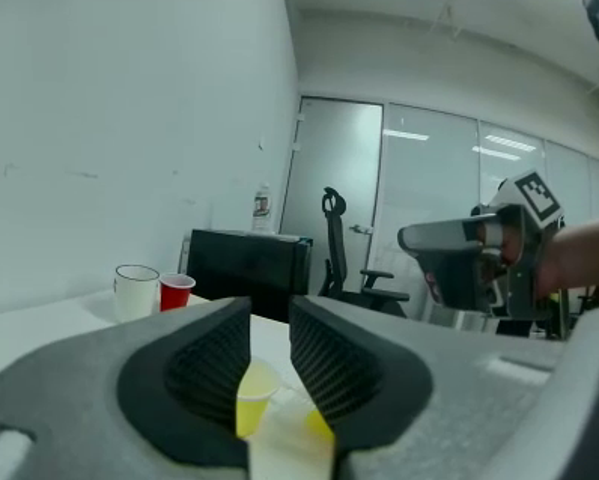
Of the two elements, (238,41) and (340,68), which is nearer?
(238,41)

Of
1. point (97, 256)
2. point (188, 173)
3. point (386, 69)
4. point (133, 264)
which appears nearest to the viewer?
point (97, 256)

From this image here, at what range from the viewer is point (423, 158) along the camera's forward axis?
2.106m

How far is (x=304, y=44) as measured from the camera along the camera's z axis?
2.010 m

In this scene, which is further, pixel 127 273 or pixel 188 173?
pixel 188 173

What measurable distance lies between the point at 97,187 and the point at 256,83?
3.238 feet

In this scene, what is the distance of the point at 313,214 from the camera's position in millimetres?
2224

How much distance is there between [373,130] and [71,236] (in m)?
2.444

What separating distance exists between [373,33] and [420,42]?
1.946 ft

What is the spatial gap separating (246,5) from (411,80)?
7.098ft

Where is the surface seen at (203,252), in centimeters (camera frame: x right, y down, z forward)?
(-30.7, 4.6, 70.2)

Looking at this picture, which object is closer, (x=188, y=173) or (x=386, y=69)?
(x=188, y=173)

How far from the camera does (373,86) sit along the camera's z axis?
2038mm

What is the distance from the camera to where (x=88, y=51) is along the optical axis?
199mm

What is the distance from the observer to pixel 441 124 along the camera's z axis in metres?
2.055

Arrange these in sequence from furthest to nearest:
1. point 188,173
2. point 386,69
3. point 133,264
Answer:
point 386,69 → point 188,173 → point 133,264

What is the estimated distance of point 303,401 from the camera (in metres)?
0.282

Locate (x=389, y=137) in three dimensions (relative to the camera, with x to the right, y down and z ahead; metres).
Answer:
(0.942, -1.010, 2.106)

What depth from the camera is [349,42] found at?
6.526 feet

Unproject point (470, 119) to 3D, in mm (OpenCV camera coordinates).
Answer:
(1972, -1240, 2028)

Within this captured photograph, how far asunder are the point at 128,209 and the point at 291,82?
6.182 feet

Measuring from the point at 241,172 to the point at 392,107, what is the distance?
1.934m

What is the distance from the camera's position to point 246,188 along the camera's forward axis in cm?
119.1
